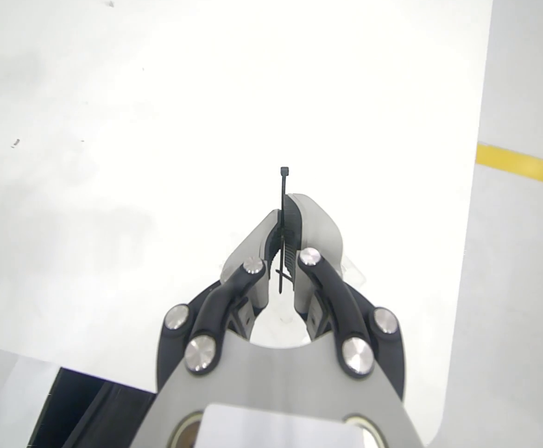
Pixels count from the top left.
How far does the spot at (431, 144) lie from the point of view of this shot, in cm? 23 cm.
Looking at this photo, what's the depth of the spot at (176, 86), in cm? 24 cm.
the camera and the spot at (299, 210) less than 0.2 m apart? Yes.
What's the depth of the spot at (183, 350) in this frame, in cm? 7 cm.
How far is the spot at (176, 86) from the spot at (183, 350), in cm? 29 cm.
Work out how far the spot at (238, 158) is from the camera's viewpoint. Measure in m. 0.24 m.
